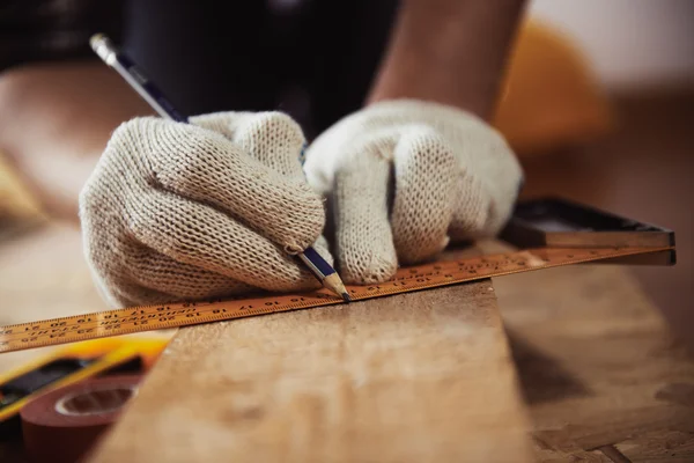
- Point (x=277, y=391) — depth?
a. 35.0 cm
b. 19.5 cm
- a
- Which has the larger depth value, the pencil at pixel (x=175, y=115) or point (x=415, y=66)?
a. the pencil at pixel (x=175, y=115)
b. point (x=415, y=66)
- b
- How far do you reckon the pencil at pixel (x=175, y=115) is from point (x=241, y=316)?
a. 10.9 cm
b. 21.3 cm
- a
